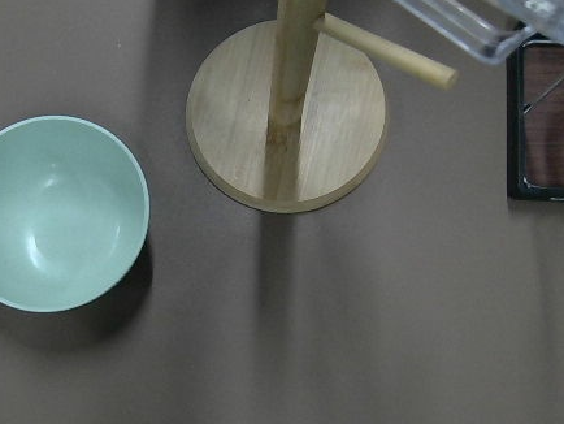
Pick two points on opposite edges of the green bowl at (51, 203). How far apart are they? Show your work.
Actual size: about 13.3 cm
Opposite edges: (50, 116), (50, 311)
Apparent size = 311 - 116 = 195 px
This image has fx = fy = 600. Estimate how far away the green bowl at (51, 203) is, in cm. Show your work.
Distance from the camera = focal length * actual size / apparent size = 600 * 13.3 / 195 = 40.9 cm
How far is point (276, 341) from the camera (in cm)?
42.8
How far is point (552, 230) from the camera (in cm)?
42.7
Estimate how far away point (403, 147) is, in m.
0.444
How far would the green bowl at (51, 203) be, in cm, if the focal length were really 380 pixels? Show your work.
Distance from the camera = focal length * actual size / apparent size = 380 * 13.3 / 195 = 25.9 cm
